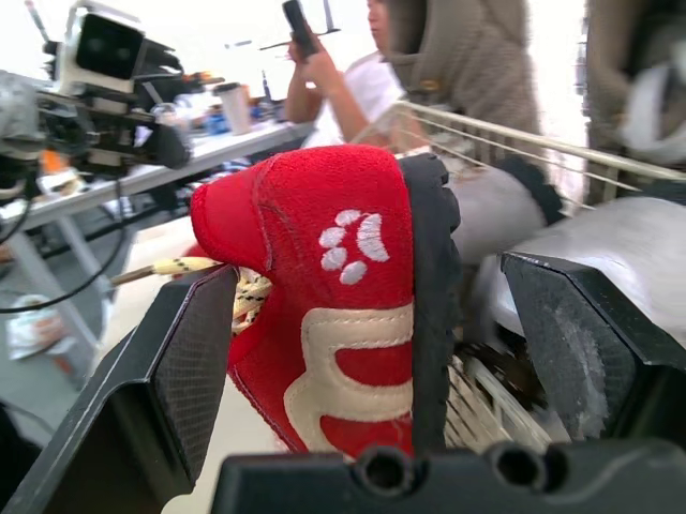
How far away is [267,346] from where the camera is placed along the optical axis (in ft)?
0.397

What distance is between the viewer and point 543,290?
8.7 centimetres

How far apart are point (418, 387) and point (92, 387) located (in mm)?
78

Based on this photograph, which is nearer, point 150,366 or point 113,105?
point 150,366

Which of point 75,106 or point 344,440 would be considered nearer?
point 344,440

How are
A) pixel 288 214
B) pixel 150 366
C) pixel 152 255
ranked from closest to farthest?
1. pixel 150 366
2. pixel 288 214
3. pixel 152 255

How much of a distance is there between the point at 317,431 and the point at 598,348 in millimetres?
79

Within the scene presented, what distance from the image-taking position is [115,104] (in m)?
0.285

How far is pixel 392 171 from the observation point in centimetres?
9.8

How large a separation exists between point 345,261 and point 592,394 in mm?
57

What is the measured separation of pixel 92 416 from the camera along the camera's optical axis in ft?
0.184

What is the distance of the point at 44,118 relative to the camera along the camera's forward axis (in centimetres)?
26.9

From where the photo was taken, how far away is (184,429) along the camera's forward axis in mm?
68

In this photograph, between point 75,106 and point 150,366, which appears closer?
point 150,366

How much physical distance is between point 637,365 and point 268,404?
100 millimetres

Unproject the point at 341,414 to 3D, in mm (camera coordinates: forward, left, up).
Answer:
(110, 1, -42)

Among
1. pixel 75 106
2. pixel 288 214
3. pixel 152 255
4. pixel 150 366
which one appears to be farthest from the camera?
pixel 152 255

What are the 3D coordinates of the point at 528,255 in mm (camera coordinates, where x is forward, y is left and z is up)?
(101, -45, 1)

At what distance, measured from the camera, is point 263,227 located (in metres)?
0.099

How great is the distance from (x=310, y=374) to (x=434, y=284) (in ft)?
0.138

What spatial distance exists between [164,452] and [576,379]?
0.071 meters

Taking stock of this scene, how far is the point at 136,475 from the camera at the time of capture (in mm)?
63

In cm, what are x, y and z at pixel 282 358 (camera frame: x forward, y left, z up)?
(12.0, 1.8, -2.9)
